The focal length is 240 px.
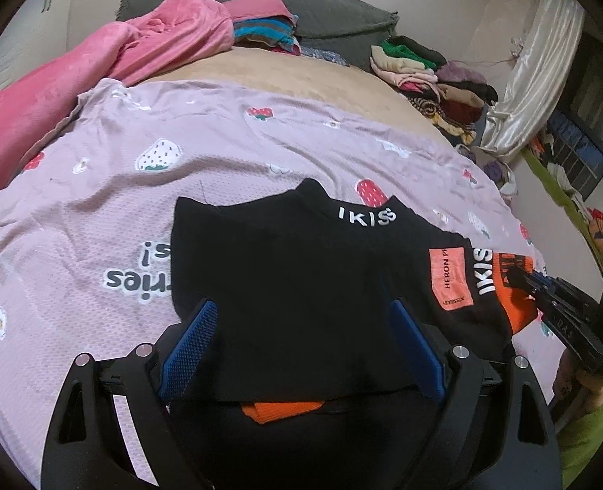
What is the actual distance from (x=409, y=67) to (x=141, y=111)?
1578 millimetres

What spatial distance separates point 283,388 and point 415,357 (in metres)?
0.09

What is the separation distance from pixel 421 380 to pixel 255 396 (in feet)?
0.33

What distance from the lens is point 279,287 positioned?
0.19 meters

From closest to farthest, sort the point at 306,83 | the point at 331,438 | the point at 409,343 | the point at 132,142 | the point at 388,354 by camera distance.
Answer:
the point at 409,343
the point at 331,438
the point at 388,354
the point at 132,142
the point at 306,83

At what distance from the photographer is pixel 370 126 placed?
503 millimetres

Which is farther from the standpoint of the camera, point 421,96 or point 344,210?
point 421,96

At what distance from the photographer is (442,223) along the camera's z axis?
0.35 m

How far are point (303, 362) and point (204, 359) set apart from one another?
6.6cm

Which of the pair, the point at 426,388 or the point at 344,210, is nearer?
the point at 426,388

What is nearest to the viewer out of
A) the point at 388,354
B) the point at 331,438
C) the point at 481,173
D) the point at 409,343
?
the point at 409,343

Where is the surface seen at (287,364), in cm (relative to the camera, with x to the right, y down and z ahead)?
(-0.9, 8.0, 14.8)

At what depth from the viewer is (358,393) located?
146mm

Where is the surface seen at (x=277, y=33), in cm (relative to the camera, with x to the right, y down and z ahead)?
(-14.0, -122.5, 100.3)

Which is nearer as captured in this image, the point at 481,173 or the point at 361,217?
the point at 361,217

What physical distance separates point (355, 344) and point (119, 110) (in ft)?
1.56

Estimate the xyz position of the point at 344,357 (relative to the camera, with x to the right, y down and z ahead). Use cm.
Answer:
(3.1, 8.2, 16.1)

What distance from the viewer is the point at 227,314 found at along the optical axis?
6.28 inches

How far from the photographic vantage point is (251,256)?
0.20 metres

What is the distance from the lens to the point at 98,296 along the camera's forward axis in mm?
144

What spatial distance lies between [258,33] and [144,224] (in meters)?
1.41

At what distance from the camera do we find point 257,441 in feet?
0.39

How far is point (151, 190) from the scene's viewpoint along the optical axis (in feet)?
0.70
